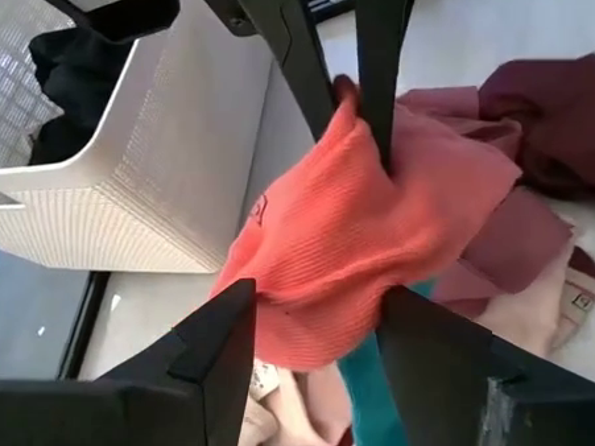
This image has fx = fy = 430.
- What's the depth of the surface at <259, 165> in this frame?
- 473 millimeters.
- What's the depth of the surface at <414, 392> in this frame?
- 82 millimeters.
- What's the depth of the surface at <219, 123> in this frame?
- 390 millimeters.
